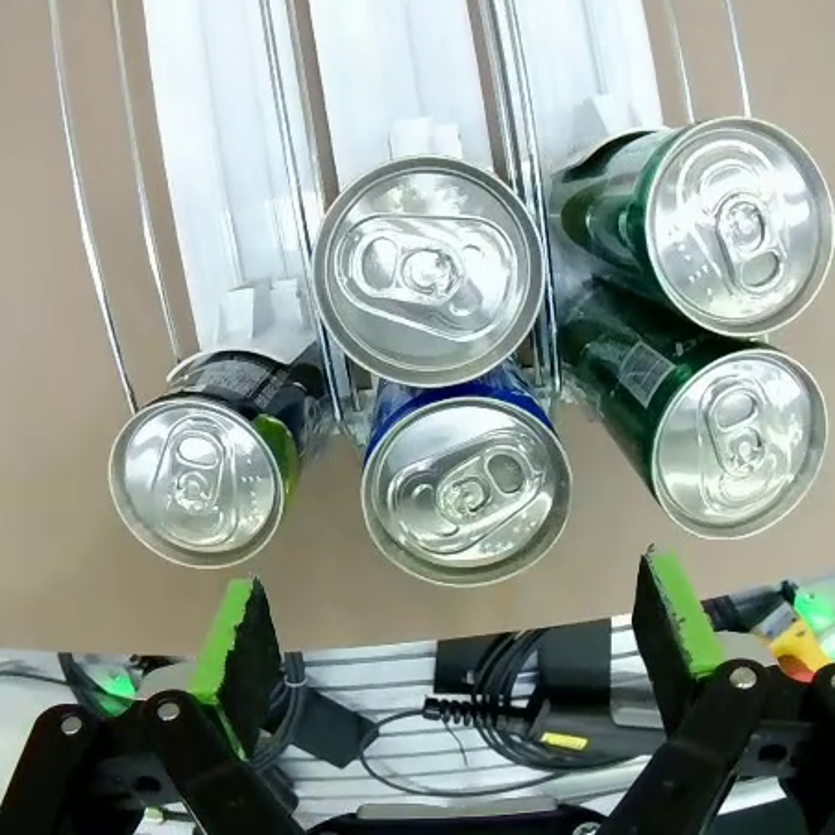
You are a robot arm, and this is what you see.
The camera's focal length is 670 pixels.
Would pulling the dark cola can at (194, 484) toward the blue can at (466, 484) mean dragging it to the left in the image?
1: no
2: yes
1

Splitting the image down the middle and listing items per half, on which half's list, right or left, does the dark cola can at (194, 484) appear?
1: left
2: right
1

